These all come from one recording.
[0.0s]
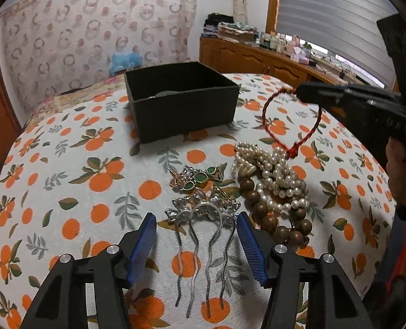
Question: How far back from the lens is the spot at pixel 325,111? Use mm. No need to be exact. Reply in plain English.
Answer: The spot at pixel 325,111 has a depth from the camera of 328 mm.

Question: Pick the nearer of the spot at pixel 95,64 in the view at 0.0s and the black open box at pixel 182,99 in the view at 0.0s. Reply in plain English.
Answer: Of the two, the spot at pixel 95,64 in the view at 0.0s and the black open box at pixel 182,99 in the view at 0.0s, the one nearest the camera is the black open box at pixel 182,99 in the view at 0.0s.

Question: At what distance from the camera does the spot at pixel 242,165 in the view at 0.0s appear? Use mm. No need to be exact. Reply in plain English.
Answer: The spot at pixel 242,165 in the view at 0.0s appears at a camera distance of 166 mm.

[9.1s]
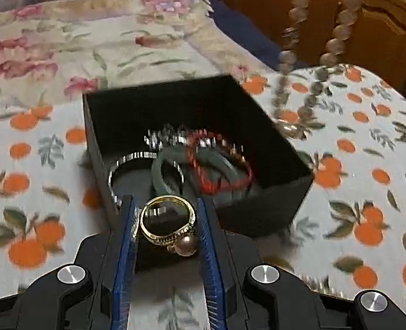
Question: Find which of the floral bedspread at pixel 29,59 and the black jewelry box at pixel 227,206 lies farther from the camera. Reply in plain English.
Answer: Comparing the black jewelry box at pixel 227,206 and the floral bedspread at pixel 29,59, the more distant object is the floral bedspread.

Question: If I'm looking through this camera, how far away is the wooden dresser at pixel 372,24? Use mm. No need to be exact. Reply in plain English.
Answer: Relative to the camera, the wooden dresser at pixel 372,24 sits at a depth of 1251 mm.

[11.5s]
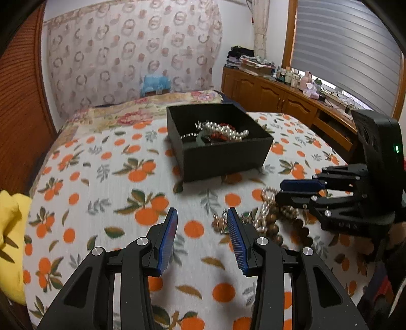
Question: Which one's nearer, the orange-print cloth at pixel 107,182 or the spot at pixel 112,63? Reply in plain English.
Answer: Depth-wise, of the orange-print cloth at pixel 107,182 and the spot at pixel 112,63, the nearer is the orange-print cloth at pixel 107,182.

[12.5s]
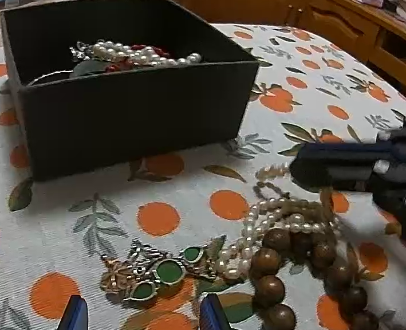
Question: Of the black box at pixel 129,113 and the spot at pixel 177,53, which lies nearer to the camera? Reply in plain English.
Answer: Weighing the black box at pixel 129,113 against the spot at pixel 177,53 for camera distance, the nearer is the black box at pixel 129,113.

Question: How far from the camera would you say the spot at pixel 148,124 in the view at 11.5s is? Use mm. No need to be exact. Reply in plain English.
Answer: Measured from the camera, the spot at pixel 148,124 in the view at 11.5s is 303 mm away.

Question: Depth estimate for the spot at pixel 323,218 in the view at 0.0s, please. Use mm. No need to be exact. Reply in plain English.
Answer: The range from the camera to the spot at pixel 323,218 in the view at 0.0s is 142 mm.

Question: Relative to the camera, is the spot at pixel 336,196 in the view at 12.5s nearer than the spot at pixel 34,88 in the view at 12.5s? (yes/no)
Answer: No

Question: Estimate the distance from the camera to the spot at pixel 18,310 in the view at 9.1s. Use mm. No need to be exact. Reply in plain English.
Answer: The z-distance from the camera to the spot at pixel 18,310 in the view at 9.1s is 70 mm.

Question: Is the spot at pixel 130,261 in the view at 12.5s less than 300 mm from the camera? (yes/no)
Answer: Yes

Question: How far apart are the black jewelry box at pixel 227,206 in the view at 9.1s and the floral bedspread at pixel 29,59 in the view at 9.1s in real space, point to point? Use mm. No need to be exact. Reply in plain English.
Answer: The direct distance between the black jewelry box at pixel 227,206 in the view at 9.1s and the floral bedspread at pixel 29,59 in the view at 9.1s works out to 943 mm.

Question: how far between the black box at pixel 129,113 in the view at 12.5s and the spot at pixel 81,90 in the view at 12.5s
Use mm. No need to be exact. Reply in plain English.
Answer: Straight-line distance, the black box at pixel 129,113 in the view at 12.5s to the spot at pixel 81,90 in the view at 12.5s: 30 mm.

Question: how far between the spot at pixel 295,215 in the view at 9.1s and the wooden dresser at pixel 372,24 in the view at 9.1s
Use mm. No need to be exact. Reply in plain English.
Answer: Measured in 3D, the distance from the spot at pixel 295,215 in the view at 9.1s to the wooden dresser at pixel 372,24 in the view at 9.1s is 1316 mm.

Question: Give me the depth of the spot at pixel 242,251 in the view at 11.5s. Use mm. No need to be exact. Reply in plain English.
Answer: The spot at pixel 242,251 in the view at 11.5s lies at roughly 74 mm from the camera.

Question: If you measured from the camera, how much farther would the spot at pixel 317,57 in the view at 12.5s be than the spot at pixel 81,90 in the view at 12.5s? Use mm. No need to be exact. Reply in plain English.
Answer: The offset in depth of the spot at pixel 317,57 in the view at 12.5s relative to the spot at pixel 81,90 in the view at 12.5s is 245 mm.

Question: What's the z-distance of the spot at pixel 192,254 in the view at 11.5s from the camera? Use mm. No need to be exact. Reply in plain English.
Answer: The range from the camera to the spot at pixel 192,254 in the view at 11.5s is 138 mm.

